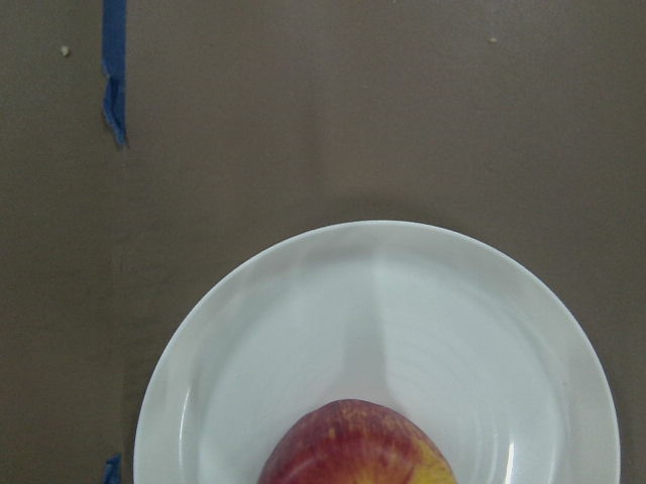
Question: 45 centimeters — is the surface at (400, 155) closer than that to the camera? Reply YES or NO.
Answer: YES

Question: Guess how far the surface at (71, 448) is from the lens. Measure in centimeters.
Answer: Its depth is about 19 centimeters.

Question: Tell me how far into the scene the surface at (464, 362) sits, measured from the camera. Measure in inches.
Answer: 8 inches.

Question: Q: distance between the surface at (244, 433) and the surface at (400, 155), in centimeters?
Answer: Estimated: 13 centimeters.

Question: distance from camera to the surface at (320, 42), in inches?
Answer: I'd say 8 inches.

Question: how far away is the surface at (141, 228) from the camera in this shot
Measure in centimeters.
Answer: About 20 centimeters.

